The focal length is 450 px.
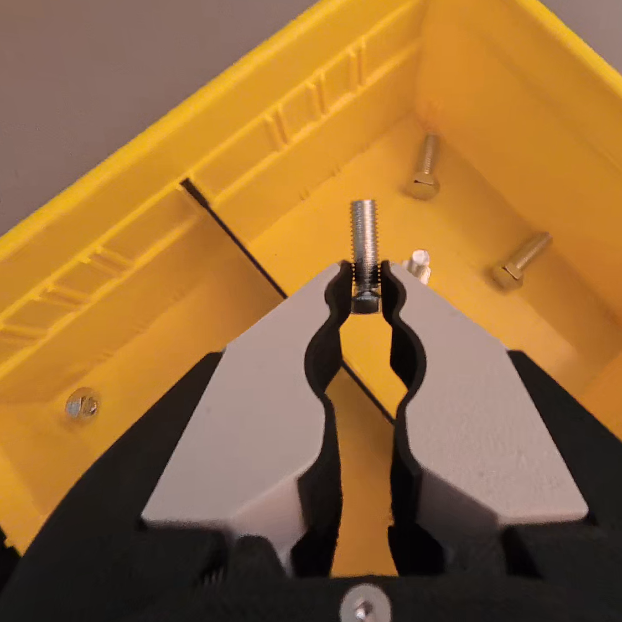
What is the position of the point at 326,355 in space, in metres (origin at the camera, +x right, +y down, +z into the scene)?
(0.005, 0.010, 0.103)

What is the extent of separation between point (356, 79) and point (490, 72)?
2.42 inches

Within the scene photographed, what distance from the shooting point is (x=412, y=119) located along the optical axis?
0.259m

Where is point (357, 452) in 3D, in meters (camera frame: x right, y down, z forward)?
(0.027, 0.074, 0.235)

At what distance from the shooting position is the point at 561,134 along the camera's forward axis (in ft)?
0.595

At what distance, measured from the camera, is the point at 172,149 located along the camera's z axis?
0.575ft

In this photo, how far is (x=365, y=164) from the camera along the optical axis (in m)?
0.259

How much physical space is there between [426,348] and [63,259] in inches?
6.03

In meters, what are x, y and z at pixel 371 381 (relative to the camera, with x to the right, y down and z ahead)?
(0.036, 0.038, 0.240)

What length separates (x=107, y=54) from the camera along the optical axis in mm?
295

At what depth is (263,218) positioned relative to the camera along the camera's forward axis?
249 millimetres

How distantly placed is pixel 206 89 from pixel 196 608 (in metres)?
0.163

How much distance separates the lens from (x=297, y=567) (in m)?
0.227

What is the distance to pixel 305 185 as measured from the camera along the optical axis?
9.84 inches

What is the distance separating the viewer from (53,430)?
0.809ft
